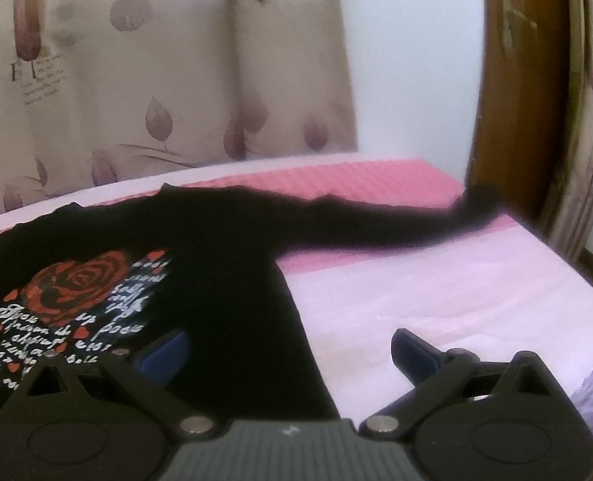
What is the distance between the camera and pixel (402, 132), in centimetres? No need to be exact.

68 centimetres

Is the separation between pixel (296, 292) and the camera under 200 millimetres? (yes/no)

no

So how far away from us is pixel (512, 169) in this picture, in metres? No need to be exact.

0.83 metres

